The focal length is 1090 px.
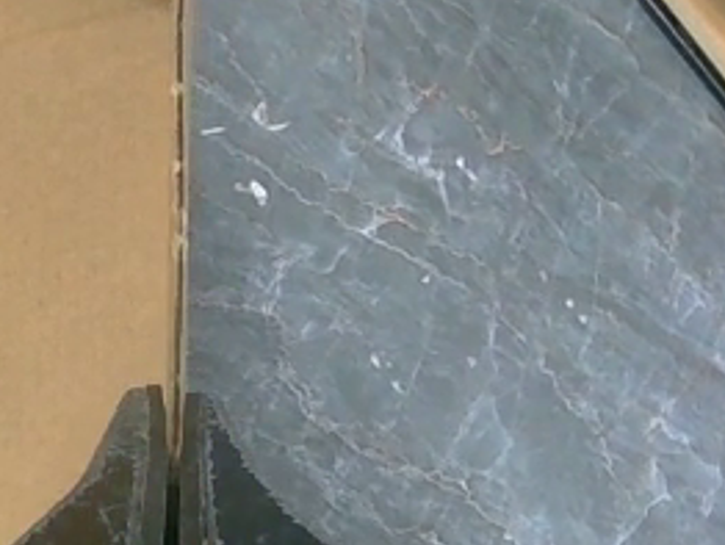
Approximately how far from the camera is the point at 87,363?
0.190m

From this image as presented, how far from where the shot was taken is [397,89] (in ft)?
1.193

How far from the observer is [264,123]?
33.9 centimetres

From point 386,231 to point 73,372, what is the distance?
17.5 cm

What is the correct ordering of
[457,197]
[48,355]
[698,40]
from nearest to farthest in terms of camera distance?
[48,355] → [457,197] → [698,40]

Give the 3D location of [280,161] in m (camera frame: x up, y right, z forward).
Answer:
(0.035, -0.026, 0.340)

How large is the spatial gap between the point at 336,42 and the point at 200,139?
6.0 cm

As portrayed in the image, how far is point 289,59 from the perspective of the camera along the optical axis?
347mm

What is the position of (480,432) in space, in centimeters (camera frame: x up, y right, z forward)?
(-5.1, 3.6, 35.7)

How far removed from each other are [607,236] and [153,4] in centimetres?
23.6

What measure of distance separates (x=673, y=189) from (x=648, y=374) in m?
0.069

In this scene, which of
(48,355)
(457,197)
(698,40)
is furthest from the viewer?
(698,40)

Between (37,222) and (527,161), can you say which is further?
(527,161)

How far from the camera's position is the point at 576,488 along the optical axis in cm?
37.0

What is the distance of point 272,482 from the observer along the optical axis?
32.1 cm

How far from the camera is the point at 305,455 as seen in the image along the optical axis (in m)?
0.327

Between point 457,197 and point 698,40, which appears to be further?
point 698,40

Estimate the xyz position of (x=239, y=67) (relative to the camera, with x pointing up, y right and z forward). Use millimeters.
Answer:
(64, -39, 338)

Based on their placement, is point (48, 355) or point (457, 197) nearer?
point (48, 355)

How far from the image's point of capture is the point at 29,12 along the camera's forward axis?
0.674 feet

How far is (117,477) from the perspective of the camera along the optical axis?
108mm

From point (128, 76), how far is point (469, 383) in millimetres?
193
